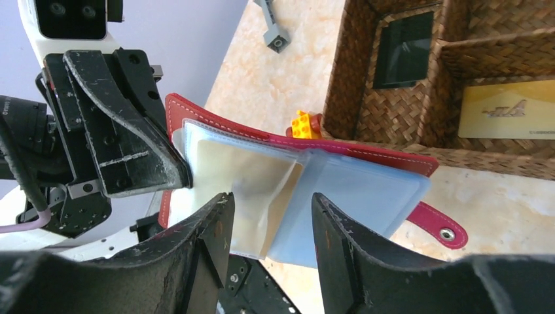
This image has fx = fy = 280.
Pulling the wicker basket located at (x=492, y=48) toward the side edge of the photo it's farthest from: left or right? left
Should the camera pan right to bring the tan-gold card located at (x=507, y=110) to the centre of the shot? yes
If the camera had to dodge the tan-gold card located at (x=507, y=110), which way should it dodge, left or right? left
To get the wicker basket located at (x=492, y=48) out of the picture by the longest sideways route, do I slide it left or right? left
